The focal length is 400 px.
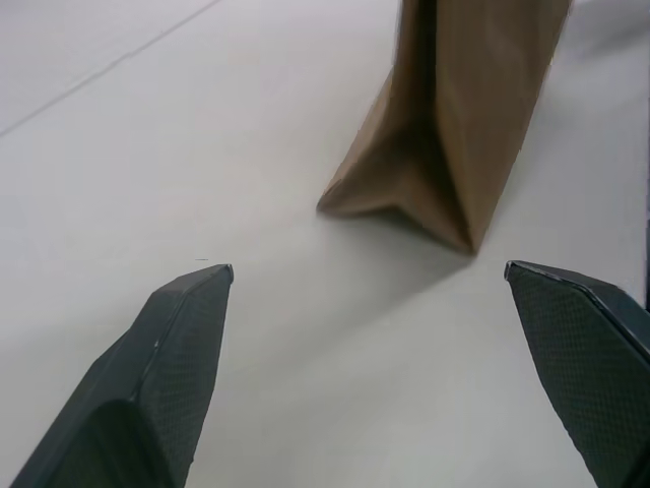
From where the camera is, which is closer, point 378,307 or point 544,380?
point 544,380

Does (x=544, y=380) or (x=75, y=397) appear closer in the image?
(x=75, y=397)

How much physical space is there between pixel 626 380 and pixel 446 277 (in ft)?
0.45

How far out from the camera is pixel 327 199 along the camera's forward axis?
0.21m

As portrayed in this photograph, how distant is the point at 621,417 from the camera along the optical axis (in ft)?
0.21

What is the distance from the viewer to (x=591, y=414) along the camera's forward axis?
0.07 meters

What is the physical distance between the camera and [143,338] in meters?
0.06

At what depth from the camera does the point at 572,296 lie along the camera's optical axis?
2.96 inches

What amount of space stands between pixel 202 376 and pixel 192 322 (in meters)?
0.01

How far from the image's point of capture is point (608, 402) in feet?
0.22

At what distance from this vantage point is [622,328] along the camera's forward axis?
64 mm

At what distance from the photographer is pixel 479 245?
20.5 centimetres

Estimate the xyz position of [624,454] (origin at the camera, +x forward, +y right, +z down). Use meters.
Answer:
(0.063, 0.047, 0.033)

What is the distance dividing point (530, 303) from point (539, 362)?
0.042ft

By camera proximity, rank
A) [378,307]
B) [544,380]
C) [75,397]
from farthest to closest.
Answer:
[378,307], [544,380], [75,397]

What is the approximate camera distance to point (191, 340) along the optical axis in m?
0.07

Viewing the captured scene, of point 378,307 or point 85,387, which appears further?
point 378,307

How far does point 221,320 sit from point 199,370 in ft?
0.06

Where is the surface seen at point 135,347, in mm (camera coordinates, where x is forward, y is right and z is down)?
(62, -29, 16)

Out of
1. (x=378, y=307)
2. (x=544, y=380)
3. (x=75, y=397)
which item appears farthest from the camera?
(x=378, y=307)

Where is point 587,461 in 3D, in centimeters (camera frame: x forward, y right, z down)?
(7.1, 4.8, 3.9)

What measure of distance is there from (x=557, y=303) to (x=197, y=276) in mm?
75

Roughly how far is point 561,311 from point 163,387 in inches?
2.93
